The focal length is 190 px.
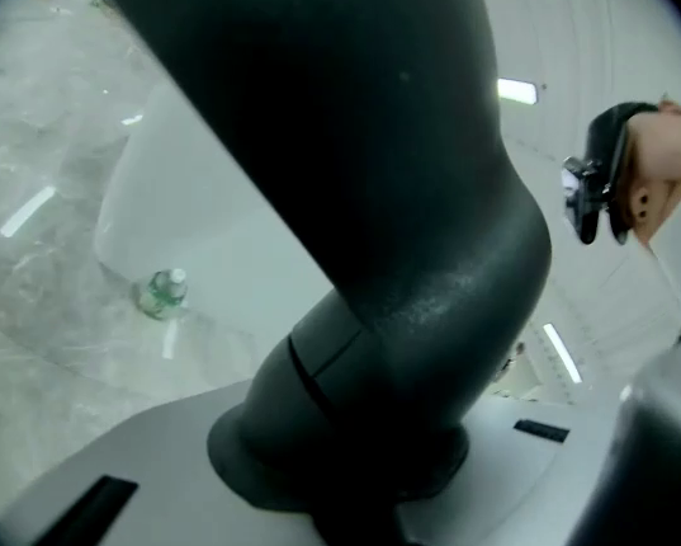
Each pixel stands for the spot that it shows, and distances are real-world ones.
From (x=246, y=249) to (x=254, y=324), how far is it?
1.067ft

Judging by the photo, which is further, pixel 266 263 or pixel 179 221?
pixel 266 263

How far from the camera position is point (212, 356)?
1.763ft

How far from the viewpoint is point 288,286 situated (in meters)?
0.56

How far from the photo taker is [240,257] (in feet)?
1.48

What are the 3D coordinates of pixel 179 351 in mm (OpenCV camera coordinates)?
(-483, 234, 446)

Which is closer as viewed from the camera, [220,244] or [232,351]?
[220,244]

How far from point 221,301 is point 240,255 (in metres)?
0.19

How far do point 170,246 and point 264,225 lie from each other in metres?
0.25

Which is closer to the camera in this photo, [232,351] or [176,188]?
[176,188]

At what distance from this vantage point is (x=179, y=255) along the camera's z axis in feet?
1.30

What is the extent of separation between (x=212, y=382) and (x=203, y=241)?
44.0 centimetres

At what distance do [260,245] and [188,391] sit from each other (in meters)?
0.47

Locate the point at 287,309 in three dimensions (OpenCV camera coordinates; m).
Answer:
(-0.181, 0.123, 0.631)

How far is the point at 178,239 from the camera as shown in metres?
0.37

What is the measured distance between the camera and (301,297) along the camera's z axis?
0.61m

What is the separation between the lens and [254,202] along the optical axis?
1.219 ft

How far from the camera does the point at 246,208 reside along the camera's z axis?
1.236ft

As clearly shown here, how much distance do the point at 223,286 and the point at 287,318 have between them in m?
0.25

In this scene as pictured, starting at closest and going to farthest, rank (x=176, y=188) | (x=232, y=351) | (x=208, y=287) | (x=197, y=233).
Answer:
(x=176, y=188)
(x=197, y=233)
(x=208, y=287)
(x=232, y=351)

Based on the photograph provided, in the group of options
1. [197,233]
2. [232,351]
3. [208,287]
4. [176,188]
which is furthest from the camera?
[232,351]

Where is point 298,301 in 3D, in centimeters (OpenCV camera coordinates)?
(-13.8, 9.4, 61.8)

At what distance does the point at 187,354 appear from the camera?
0.46 meters
